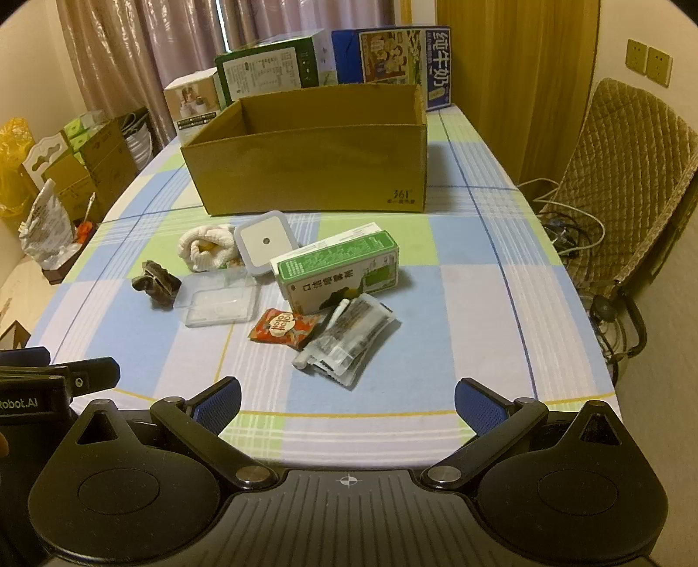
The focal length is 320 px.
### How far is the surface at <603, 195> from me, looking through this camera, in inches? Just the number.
24.8

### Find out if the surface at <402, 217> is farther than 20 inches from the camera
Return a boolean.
False

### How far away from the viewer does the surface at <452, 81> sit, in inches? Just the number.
26.9

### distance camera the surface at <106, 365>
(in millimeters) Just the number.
151

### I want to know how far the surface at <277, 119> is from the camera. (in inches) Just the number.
20.9

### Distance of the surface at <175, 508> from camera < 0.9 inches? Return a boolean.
False

